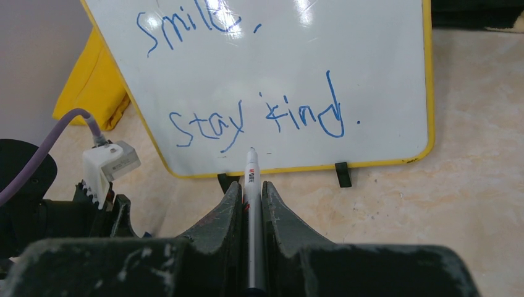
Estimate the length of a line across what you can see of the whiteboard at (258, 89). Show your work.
Actual size ≈ 35.2 cm
Endpoints: (126, 89), (432, 89)
Size in the image = 432 - 126 = 306 px
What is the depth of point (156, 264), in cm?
3.4
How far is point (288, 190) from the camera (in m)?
0.348
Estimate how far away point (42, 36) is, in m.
0.675
